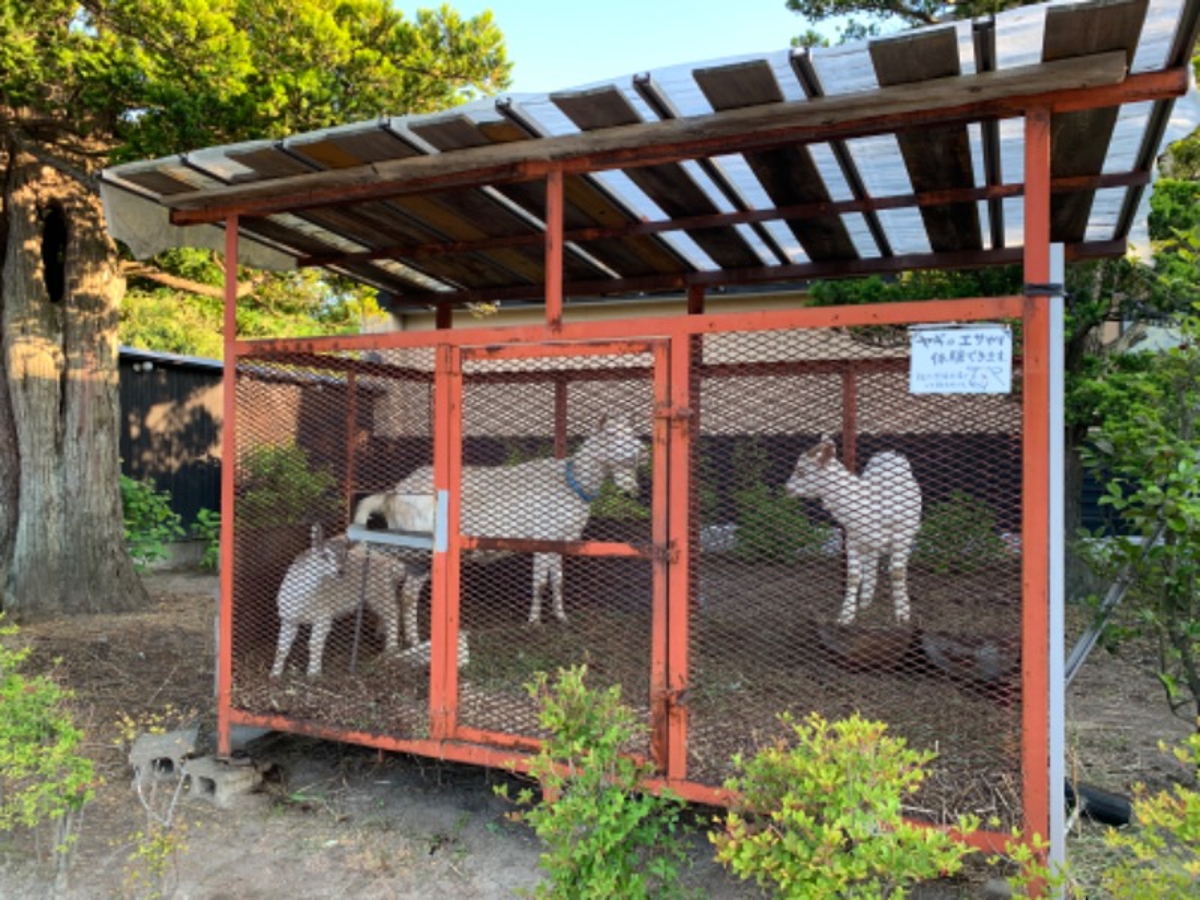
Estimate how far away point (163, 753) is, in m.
3.887
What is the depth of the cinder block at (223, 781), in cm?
371.3
